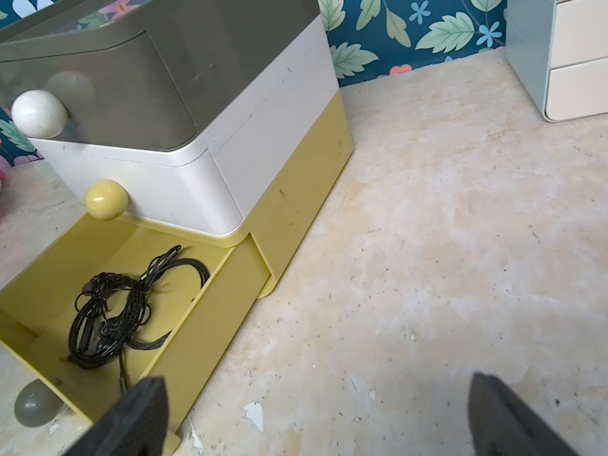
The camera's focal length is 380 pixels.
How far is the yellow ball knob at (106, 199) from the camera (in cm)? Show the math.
Real span ≈ 2.9 cm
Endpoints: (91, 215), (121, 185)
Span in pixels = √((121 - 91)² + (215 - 185)²) = 42 px
Depth = focal length × real span / span in pixels = 380 × 2.9 / 42 = 26.2 cm
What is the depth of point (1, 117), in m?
0.658
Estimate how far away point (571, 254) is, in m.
0.264
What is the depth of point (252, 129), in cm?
25.9
